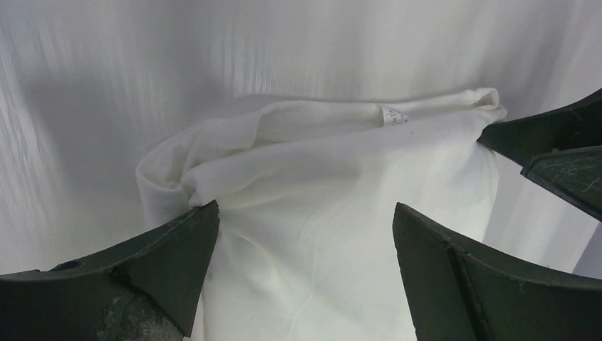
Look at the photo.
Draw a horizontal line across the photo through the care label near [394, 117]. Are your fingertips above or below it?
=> The fingertips appear below the care label near [394, 117] in the photo.
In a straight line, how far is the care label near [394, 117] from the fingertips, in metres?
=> It's 0.09 m.
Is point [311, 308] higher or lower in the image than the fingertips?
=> In the image, point [311, 308] appears lower than the fingertips.
